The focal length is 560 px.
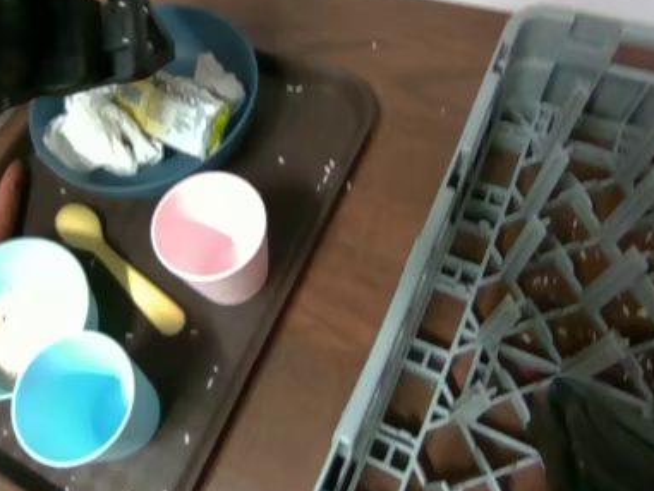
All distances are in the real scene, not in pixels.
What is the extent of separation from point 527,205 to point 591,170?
0.228 ft

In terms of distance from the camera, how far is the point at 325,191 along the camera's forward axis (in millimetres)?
458

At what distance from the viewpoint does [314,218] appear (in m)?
0.448

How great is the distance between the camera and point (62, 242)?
0.448 m

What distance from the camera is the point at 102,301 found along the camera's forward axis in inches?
16.76

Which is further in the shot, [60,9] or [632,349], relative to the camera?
[632,349]

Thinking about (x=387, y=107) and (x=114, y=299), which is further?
(x=387, y=107)

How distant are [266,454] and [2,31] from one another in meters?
0.303

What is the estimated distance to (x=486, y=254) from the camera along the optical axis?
414mm

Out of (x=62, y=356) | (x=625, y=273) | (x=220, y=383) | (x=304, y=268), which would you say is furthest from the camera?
(x=304, y=268)

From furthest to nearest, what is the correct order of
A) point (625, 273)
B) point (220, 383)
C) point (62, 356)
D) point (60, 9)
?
1. point (220, 383)
2. point (625, 273)
3. point (62, 356)
4. point (60, 9)

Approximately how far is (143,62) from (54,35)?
5.1cm

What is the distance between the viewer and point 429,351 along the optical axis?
388mm

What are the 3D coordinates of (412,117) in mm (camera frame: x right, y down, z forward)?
(72, -110, 489)

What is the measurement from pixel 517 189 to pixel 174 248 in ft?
0.848

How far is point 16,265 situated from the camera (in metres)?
0.404

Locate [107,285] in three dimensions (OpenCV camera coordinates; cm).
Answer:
(-17.6, 3.3, 43.0)

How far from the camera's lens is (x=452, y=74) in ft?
1.659

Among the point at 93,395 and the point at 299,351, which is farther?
the point at 299,351

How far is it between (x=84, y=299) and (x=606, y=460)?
377mm

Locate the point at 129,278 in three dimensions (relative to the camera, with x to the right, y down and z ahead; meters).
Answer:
(-0.157, 0.027, 0.427)

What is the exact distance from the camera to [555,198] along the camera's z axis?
42.8 cm

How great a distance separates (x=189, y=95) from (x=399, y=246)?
0.679ft
